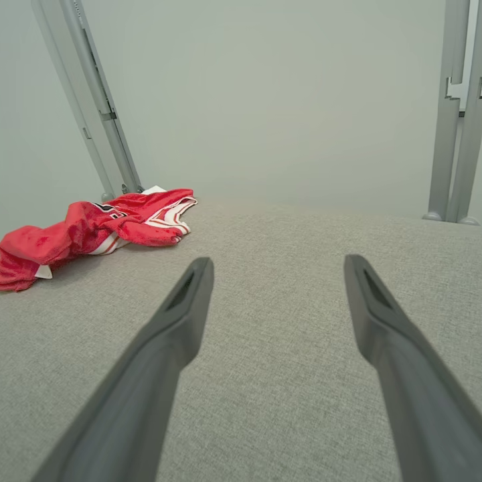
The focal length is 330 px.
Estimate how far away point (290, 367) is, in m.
0.243
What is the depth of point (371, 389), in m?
0.218
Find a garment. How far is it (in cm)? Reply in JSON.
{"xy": [116, 218], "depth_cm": 48.2}
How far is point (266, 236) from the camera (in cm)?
42.4
